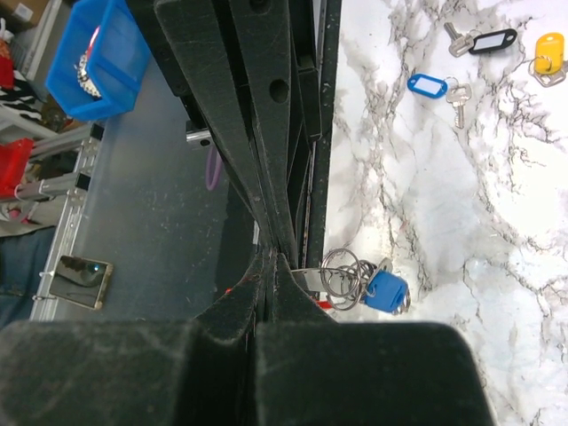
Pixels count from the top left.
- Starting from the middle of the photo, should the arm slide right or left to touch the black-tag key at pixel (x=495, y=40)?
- Right.
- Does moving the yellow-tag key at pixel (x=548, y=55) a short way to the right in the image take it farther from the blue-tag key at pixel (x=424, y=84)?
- Yes.
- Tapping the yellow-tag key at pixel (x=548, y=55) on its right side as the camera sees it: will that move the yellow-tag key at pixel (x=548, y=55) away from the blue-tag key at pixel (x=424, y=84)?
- No.
